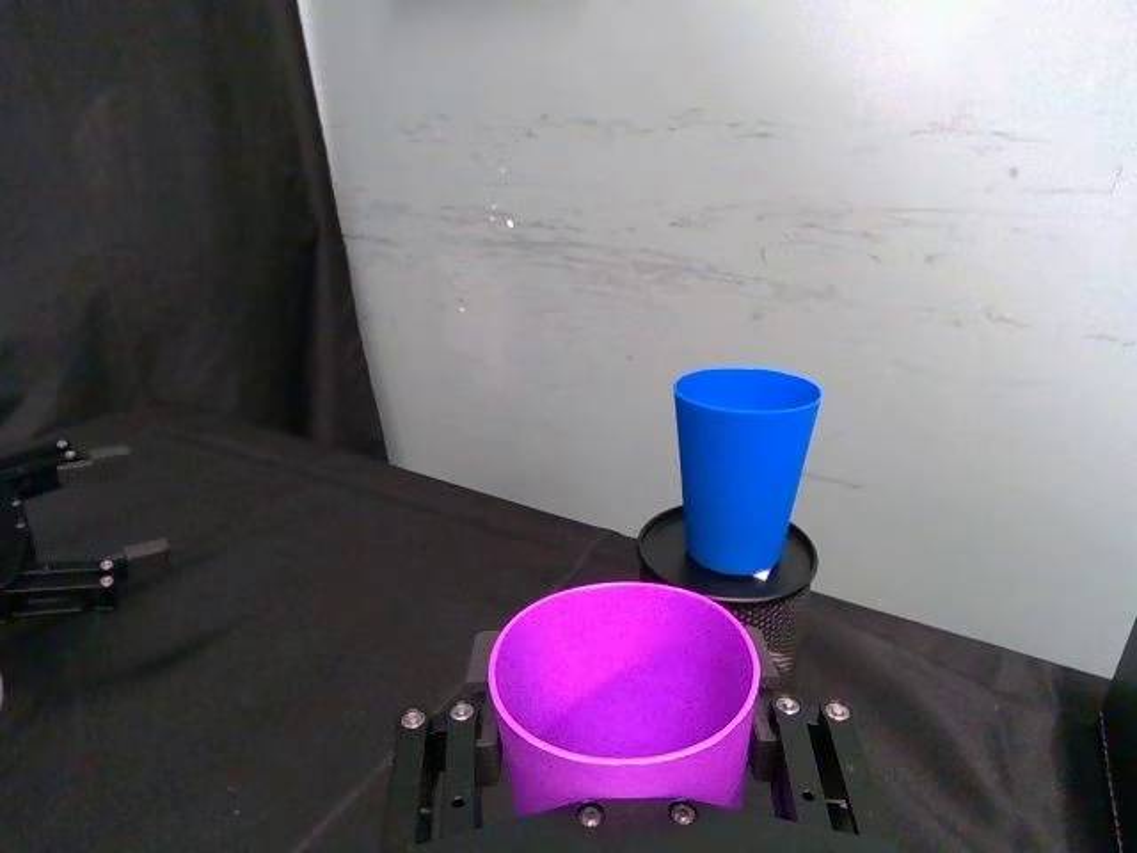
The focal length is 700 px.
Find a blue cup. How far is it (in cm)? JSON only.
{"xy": [743, 418], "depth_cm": 27.9}
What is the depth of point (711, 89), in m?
0.647
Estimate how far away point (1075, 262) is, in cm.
53.9
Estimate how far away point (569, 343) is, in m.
0.838
